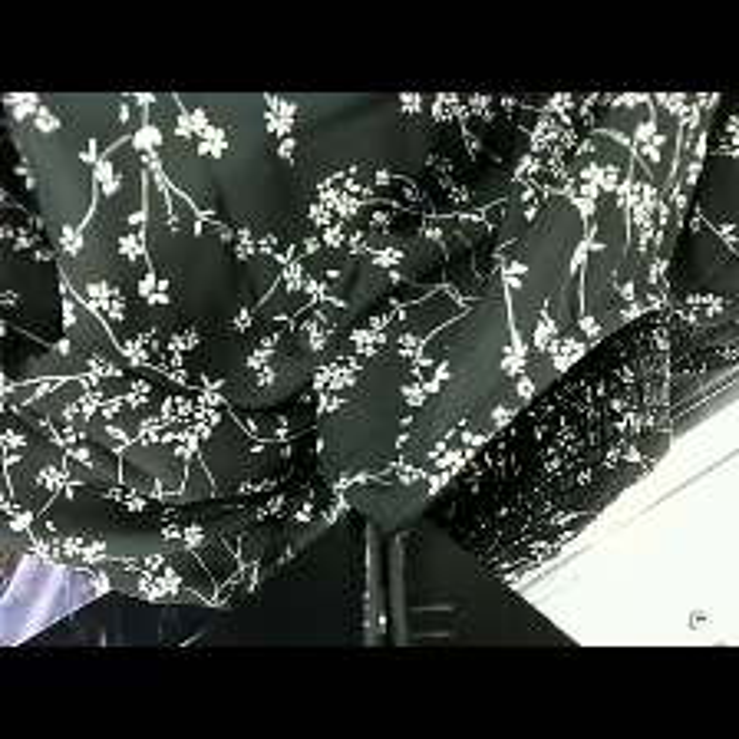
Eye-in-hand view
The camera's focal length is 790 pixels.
> Find the distance between the spot at pixel (658, 578) and the camera. Measure in cm. Round it.
39 centimetres
> how far is the spot at pixel (658, 578) from the spot at pixel (717, 404) in real life
Measure in cm. Round it.
9 centimetres
> How far from the camera would you say the spot at pixel (578, 595) is? Measure in cm. Round it.
39 centimetres
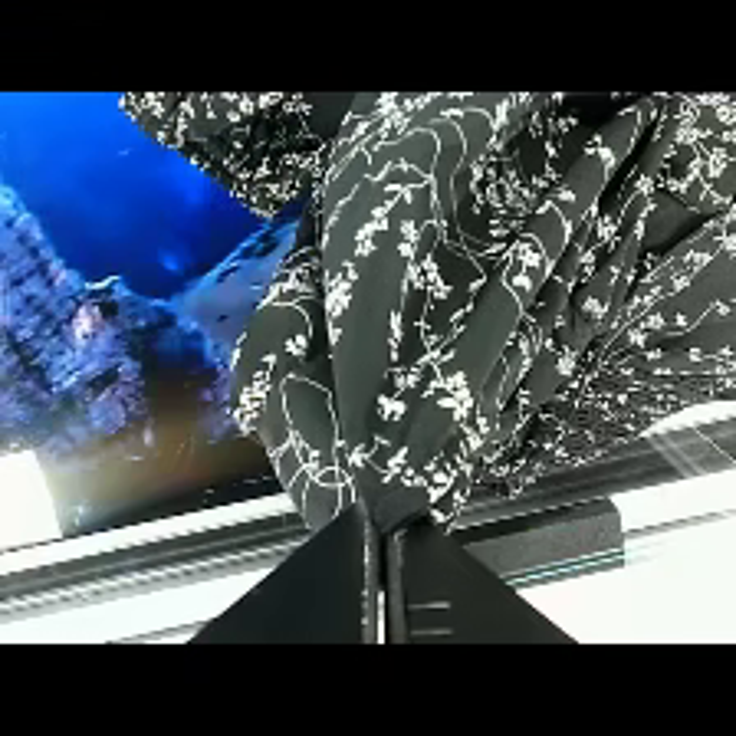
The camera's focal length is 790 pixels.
> Find the distance between the spot at pixel (162, 215) and the camera. Measure in cm. Round it.
38 centimetres
> how far is the spot at pixel (77, 159) from the spot at pixel (192, 277) in real life
Measure in cm. Round it.
8 centimetres
> How far from the camera would you say the spot at pixel (77, 159) is? Measure in cm. Round it.
37 centimetres
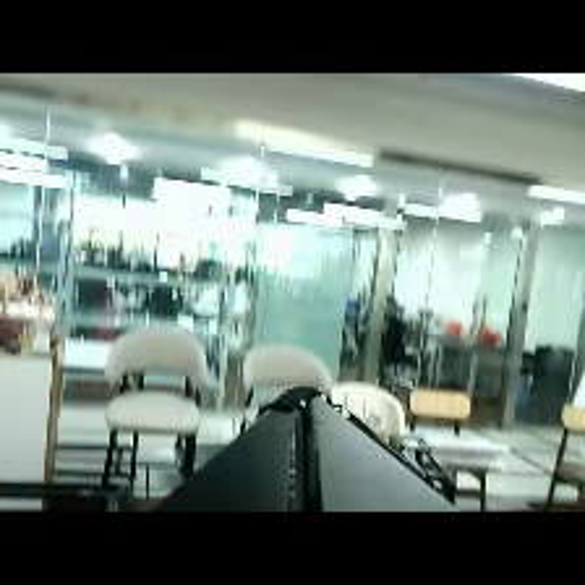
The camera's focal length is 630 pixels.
> Find the distance between the spot at pixel (257, 361) and the camera. Measure in cm. Round it.
297 centimetres
> how far is the spot at pixel (158, 332) from the spot at pixel (429, 413) in real life
Measure in cm. Round it.
138 centimetres
> How far from the camera would you say the spot at pixel (158, 424) is? Measure in cm. Round it.
267 centimetres
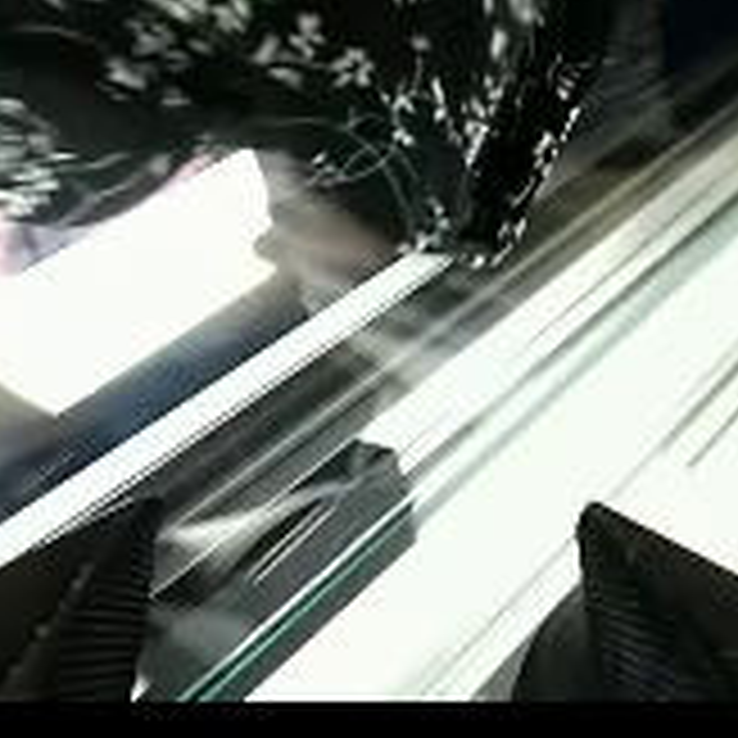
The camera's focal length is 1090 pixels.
> Find the distance between the spot at pixel (43, 504) and the camera. Measure in cm. Round it.
26 centimetres
> how far is the spot at pixel (2, 455) from the spot at pixel (722, 455) in real life
Measure in cm. Round it.
37 centimetres
> How far from the camera would you say the spot at pixel (550, 369) is? Measure in cm. Round it.
41 centimetres
